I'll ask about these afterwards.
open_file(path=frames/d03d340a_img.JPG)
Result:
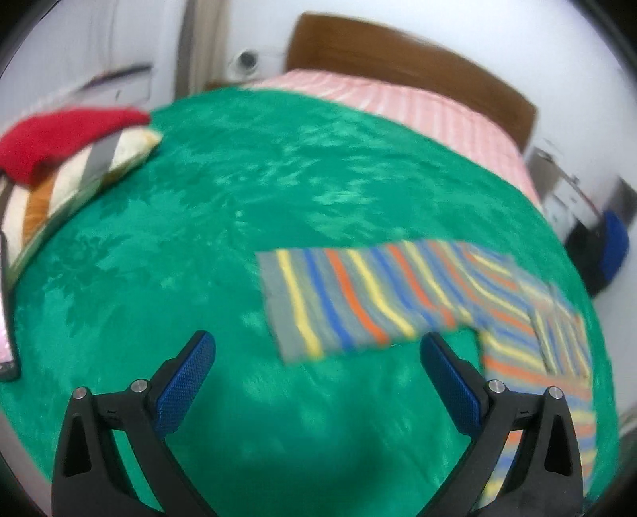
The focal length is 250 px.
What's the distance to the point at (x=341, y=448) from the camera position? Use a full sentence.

Relative to the camera, the point at (x=341, y=448) sits at a depth of 12.9 centimeters.

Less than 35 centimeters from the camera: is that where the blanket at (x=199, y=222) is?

yep

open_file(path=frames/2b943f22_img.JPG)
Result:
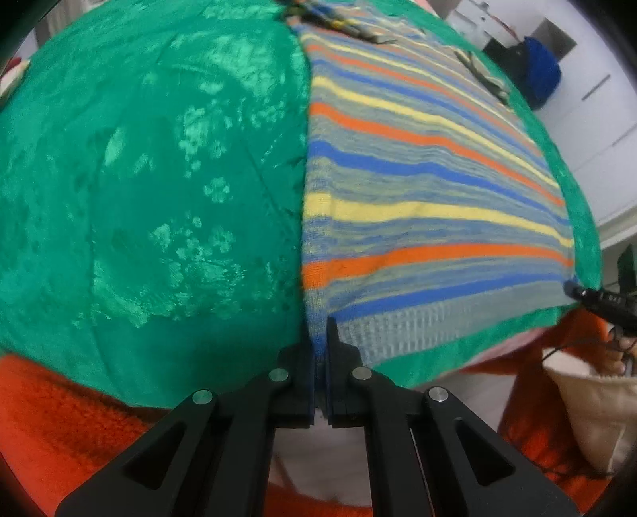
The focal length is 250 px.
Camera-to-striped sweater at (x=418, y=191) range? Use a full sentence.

From the viewpoint of this photo, the striped sweater at (x=418, y=191) is 13.0 centimeters away.

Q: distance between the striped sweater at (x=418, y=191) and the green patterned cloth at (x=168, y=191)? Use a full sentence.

The real-world distance between the striped sweater at (x=418, y=191) and the green patterned cloth at (x=168, y=191) is approximately 13.2 centimeters.

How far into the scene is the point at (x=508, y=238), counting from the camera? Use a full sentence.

As far as I can tell, the point at (x=508, y=238) is 15.4 centimeters from the camera.

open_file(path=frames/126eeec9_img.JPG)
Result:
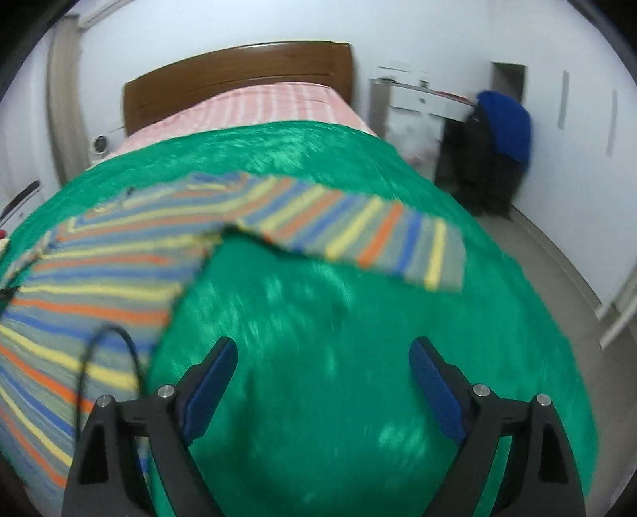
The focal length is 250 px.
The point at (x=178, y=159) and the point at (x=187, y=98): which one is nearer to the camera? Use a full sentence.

Of the point at (x=178, y=159) and the point at (x=187, y=98), the lower depth value goes to the point at (x=178, y=159).

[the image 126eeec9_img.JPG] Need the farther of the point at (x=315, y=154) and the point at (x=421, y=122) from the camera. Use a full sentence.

Of the point at (x=315, y=154) and the point at (x=421, y=122), the one with the larger depth is the point at (x=421, y=122).

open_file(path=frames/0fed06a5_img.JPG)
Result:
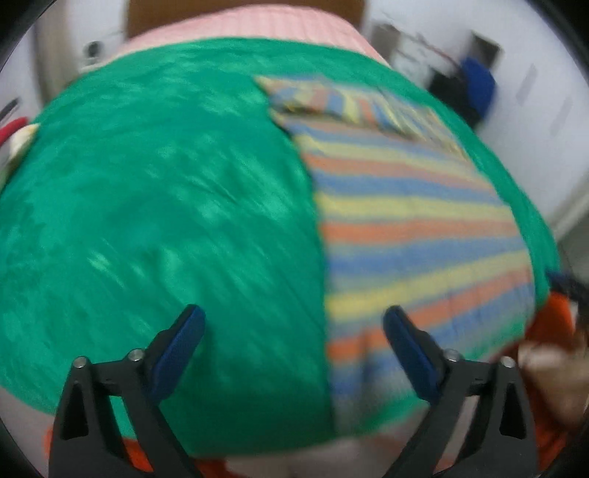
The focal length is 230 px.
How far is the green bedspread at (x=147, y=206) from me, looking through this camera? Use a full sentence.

The camera is separated from the green bedspread at (x=147, y=206) by 17.5 centimeters.

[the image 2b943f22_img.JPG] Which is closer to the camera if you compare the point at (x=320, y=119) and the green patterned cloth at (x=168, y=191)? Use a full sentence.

Of the point at (x=320, y=119) and the green patterned cloth at (x=168, y=191), the one in front from the camera's view is the green patterned cloth at (x=168, y=191).

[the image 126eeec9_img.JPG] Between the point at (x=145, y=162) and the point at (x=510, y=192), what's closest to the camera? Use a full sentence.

In the depth comparison of the point at (x=145, y=162) and the point at (x=510, y=192), the closer one is the point at (x=145, y=162).

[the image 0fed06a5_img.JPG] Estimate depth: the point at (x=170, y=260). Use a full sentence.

The camera is separated from the point at (x=170, y=260) by 15.4 centimeters.

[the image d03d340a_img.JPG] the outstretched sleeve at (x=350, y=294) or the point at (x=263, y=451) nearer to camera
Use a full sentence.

Between the outstretched sleeve at (x=350, y=294) and the point at (x=263, y=451), the lens is nearest to the point at (x=263, y=451).

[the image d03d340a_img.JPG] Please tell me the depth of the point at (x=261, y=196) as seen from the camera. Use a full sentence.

In camera coordinates, the point at (x=261, y=196) has a depth of 28.6 centimeters.

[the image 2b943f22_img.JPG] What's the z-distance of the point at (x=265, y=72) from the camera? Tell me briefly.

The point at (x=265, y=72) sits 12.1 centimeters from the camera.

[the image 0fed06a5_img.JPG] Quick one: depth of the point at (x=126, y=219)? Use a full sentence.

Measured from the camera, the point at (x=126, y=219) is 16.4 centimeters away.

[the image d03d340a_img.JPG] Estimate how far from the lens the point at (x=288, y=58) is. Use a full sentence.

The point at (x=288, y=58) has a depth from the camera of 124.0 centimeters.

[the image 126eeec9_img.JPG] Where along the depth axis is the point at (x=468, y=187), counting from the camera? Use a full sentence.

The distance between the lens and the point at (x=468, y=187) is 136.5 centimeters.

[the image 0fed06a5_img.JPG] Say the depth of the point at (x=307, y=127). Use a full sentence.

From the lens, the point at (x=307, y=127) is about 27.1 centimeters away.

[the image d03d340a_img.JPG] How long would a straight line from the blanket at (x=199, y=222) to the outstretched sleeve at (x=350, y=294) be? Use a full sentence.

The real-world distance between the blanket at (x=199, y=222) and the outstretched sleeve at (x=350, y=294) is approximately 17.1 centimeters.

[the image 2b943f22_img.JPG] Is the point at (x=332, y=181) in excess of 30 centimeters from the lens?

nope

